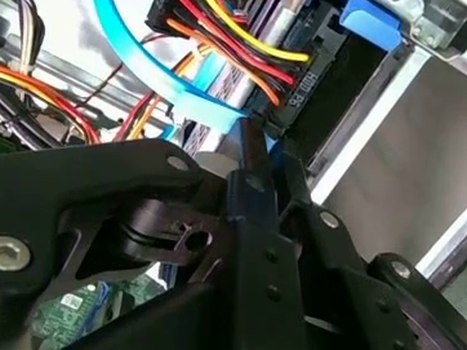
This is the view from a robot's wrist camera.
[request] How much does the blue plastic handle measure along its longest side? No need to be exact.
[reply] The longest visible dimension of the blue plastic handle is 18 millimetres.
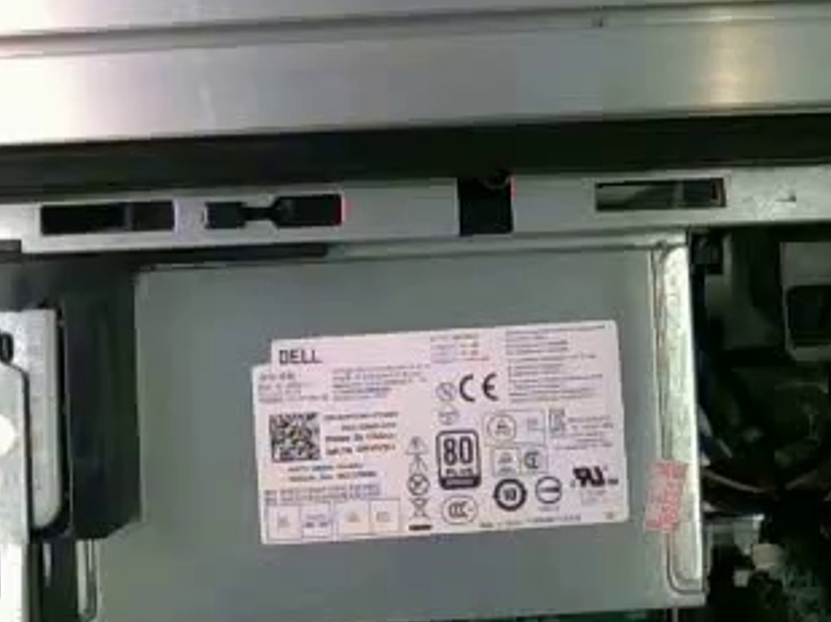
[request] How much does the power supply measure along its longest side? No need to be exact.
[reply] The longest visible dimension of the power supply is 116 millimetres.
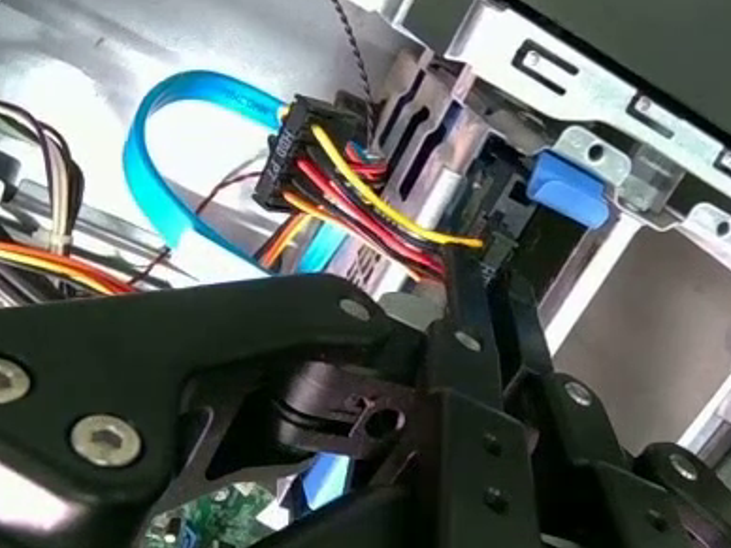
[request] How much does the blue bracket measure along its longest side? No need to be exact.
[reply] The longest visible dimension of the blue bracket is 19 millimetres.
